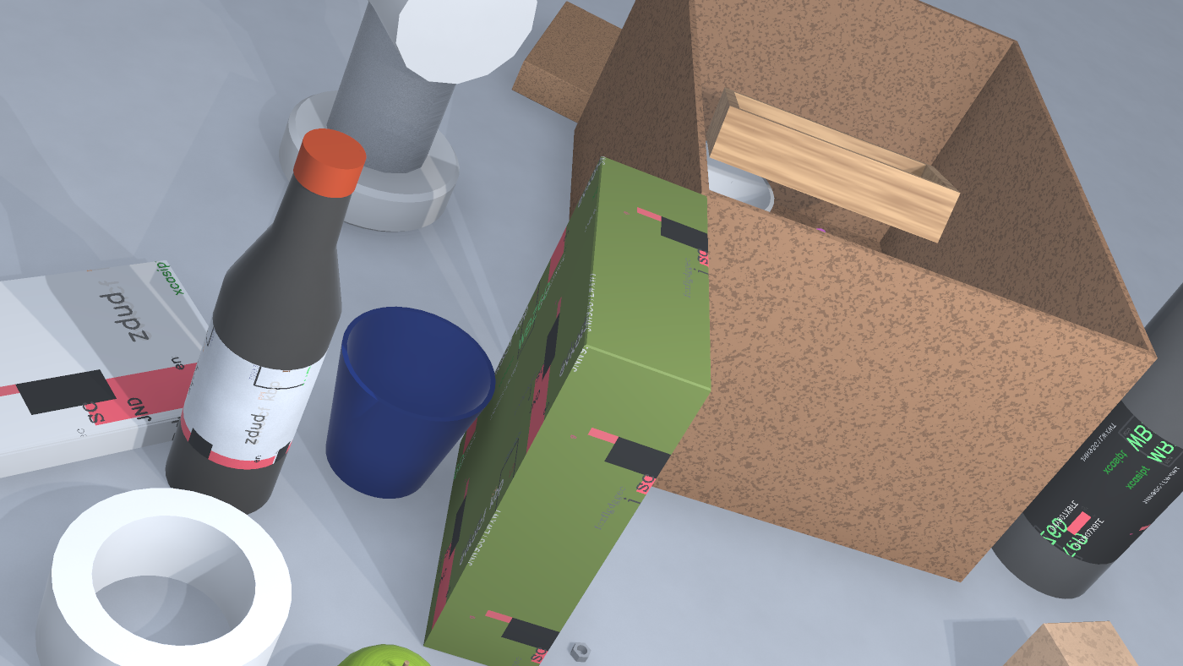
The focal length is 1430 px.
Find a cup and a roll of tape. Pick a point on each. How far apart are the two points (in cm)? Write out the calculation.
Cup: pixel (411, 380), depth ~ 86.0 cm
Roll of tape: pixel (170, 549), depth ~ 72.1 cm
Offset in the image plane ~ 13.2 cm
Depth offset = 86.0 - 72.1 = 13.9 cm
Straight-line distance = sqrt(offset in the image plane**2 + depth offset**2) = sqrt(13.2**2 + 13.9**2) = 19.2 cm
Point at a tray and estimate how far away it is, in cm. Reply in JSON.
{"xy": [831, 165], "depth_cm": 99.5}
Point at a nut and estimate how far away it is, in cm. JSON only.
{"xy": [582, 649], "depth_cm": 80.5}
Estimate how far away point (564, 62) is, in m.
1.243
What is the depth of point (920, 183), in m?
0.996
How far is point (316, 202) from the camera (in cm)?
66.3
